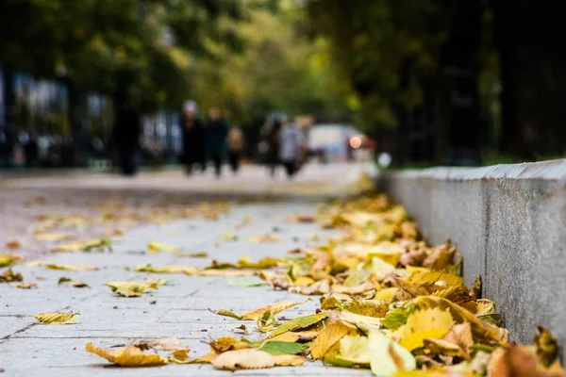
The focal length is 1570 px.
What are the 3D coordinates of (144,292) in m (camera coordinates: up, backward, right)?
(-0.56, -8.40, -0.74)

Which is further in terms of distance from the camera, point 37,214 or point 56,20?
point 56,20

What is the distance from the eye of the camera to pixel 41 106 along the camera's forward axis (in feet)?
205

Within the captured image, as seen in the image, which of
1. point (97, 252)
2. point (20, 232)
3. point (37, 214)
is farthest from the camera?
point (37, 214)

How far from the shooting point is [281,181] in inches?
1871

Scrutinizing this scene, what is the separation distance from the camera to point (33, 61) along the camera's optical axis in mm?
42376

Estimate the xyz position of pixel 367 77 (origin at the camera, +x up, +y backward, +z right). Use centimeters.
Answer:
(247, -3495, 188)

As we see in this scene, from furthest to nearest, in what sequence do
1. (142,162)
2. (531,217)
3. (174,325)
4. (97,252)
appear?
(142,162) → (97,252) → (174,325) → (531,217)

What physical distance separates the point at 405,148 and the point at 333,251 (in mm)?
27382

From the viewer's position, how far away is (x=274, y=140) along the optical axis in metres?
50.9

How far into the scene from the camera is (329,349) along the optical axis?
5452mm

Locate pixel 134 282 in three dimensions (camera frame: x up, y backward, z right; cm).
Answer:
(-52, -865, -82)

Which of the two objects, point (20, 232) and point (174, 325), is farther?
point (20, 232)

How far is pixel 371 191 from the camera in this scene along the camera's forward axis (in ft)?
109

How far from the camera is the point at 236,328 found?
649 centimetres

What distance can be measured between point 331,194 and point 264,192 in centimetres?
177

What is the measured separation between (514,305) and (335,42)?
2400 centimetres

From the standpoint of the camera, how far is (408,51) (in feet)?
96.2

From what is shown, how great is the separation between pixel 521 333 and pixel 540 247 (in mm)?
601

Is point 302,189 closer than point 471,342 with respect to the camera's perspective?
No

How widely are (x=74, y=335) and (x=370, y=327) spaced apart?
138 centimetres

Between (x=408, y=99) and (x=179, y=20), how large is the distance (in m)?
14.5

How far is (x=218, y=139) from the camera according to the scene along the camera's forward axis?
48.6 meters
